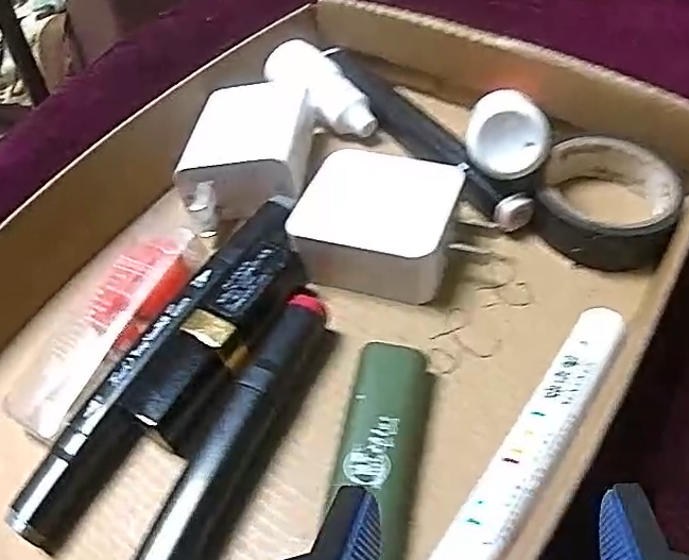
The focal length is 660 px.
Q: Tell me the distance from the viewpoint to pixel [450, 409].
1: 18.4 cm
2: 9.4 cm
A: 1
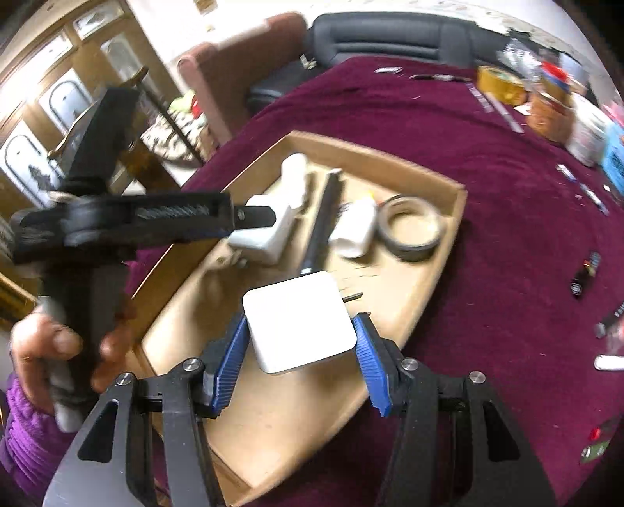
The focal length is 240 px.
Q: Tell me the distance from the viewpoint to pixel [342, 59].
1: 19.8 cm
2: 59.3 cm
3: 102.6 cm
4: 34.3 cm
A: 3
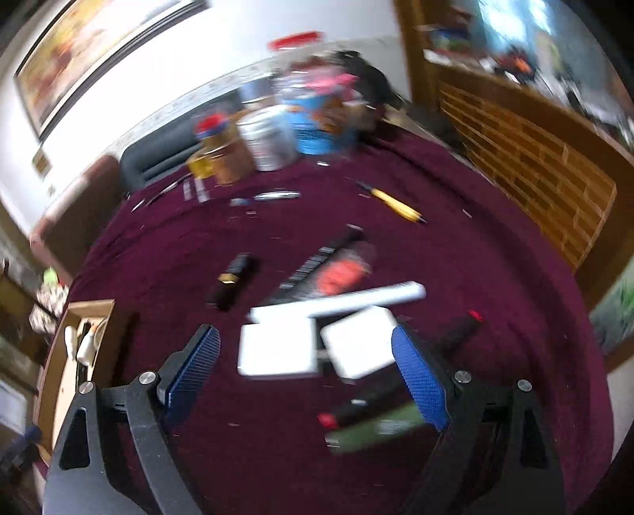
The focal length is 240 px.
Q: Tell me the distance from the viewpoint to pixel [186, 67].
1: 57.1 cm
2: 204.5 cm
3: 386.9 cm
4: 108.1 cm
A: 4
